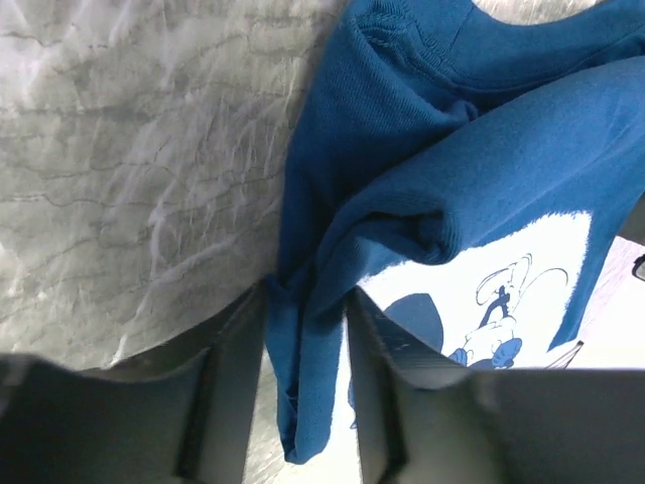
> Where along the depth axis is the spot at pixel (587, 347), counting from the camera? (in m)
0.724
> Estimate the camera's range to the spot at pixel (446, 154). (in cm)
11.4
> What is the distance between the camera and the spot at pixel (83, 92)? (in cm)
8.5
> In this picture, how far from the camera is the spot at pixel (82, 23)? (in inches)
3.1
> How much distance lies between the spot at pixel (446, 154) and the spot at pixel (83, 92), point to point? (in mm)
93
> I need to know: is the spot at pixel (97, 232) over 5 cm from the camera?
yes
